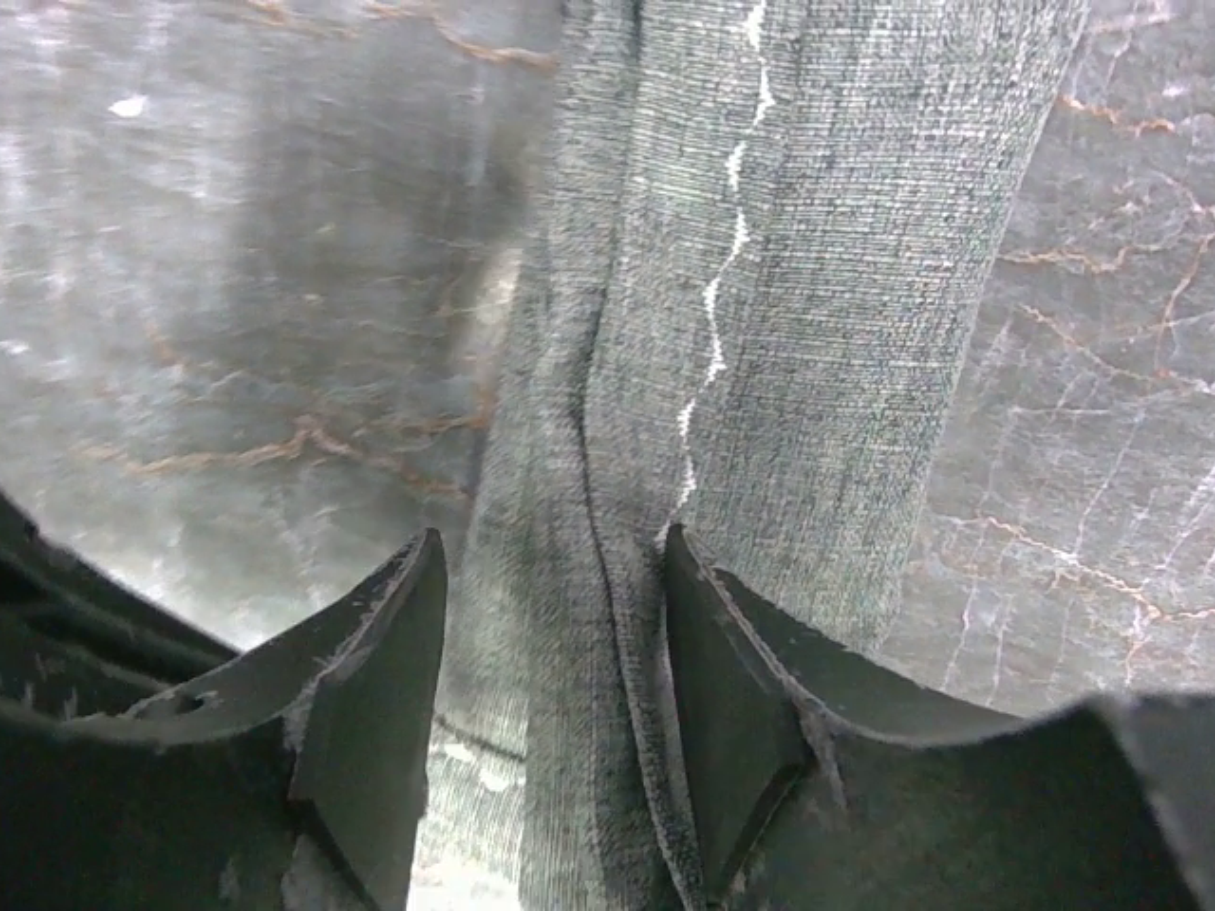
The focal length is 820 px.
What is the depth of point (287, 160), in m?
0.176
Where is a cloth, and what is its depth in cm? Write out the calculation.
Location: (794, 141)
Edges: (499, 395), (922, 476)
Span in pixels = sqrt((922 - 499)**2 + (476 - 395)**2) = 431 px
Actual span ~ 8.7 cm
Distance = focal length * actual span / span in pixels = 820 * 8.7 / 431 = 16.6 cm
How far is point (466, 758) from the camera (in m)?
0.184
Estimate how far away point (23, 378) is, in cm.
19.9
